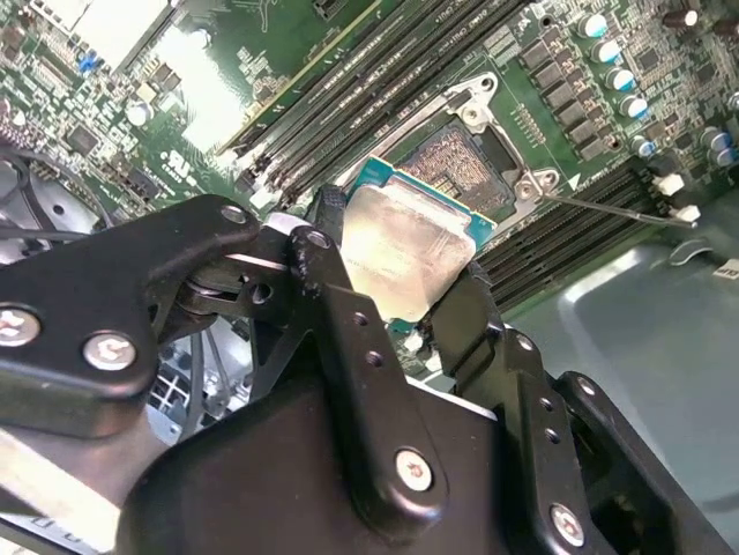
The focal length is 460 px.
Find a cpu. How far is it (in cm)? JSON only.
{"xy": [407, 248], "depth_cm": 14.0}
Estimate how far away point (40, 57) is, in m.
0.20
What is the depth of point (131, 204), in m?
0.23
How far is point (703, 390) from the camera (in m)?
0.17
